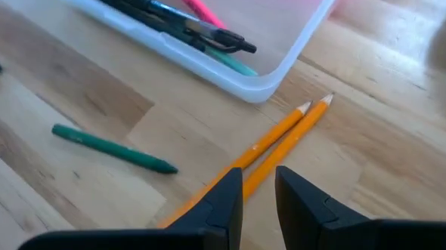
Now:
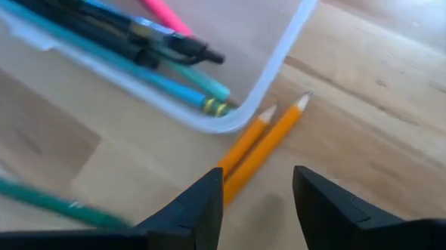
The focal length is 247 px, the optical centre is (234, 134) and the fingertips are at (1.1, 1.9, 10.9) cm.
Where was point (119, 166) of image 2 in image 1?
[167, 125]
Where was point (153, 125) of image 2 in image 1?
[196, 95]
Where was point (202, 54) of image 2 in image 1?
[240, 45]
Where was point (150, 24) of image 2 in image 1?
[199, 19]
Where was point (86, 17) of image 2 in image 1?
[151, 15]
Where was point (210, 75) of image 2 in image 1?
[242, 61]
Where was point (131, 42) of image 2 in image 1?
[185, 33]
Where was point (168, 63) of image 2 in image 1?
[212, 50]
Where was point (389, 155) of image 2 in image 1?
[377, 129]
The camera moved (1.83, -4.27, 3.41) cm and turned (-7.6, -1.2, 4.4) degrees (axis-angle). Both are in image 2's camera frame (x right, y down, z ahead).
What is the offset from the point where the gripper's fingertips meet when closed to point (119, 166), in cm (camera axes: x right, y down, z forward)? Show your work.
In image 1: (167, 125)
Lens distortion: small
Without the rotation = (167, 125) rotated by (7.6, 1.2, -4.4) degrees = (170, 97)
Disparity in y = 97 - 166 = -69 px
Pixels from centre = 97 - 134 = -37 px
Depth = (focal length * move down - pixels from centre * move ahead) / disparity = (247 * (-4.27) - (-37) * 3.41) / (-69) = (-1054.69 - (-126.17)) / (-69) = -928.52 / (-69) = 13.5 cm
Right of the camera = (x - centre x) * depth / focal length = (119 - 234) * 13.5 / 247 = -6.3 cm
Down from the camera = (y - centre y) * depth / focal length = (166 - 134) * 13.5 / 247 = 1.7 cm
From the fingertips = (right, down, depth) - fingertips = (-6.3, 1.7, 13.5) - (1.1, 1.9, 10.9) = (-7.4, -0.2, 2.6) cm
Would the fingertips close on that exact spot? no
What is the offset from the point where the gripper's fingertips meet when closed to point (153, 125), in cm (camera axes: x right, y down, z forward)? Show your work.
In image 1: (196, 95)
Lens distortion: small
Without the rotation = (196, 95) rotated by (7.6, 1.2, -4.4) degrees = (196, 64)
Disparity in y = 64 - 125 = -61 px
Pixels from centre = 64 - 134 = -70 px
Depth = (focal length * move down - pixels from centre * move ahead) / disparity = (247 * (-4.27) - (-70) * 3.41) / (-61) = (-1054.69 - (-238.7)) / (-61) = -815.99 / (-61) = 13.4 cm
Right of the camera = (x - centre x) * depth / focal length = (153 - 234) * 13.4 / 247 = -4.4 cm
Down from the camera = (y - centre y) * depth / focal length = (125 - 134) * 13.4 / 247 = -0.5 cm
From the fingertips = (right, down, depth) - fingertips = (-4.4, -0.5, 13.4) - (1.1, 1.9, 10.9) = (-5.5, -2.4, 2.5) cm
Would the fingertips close on that exact spot? no
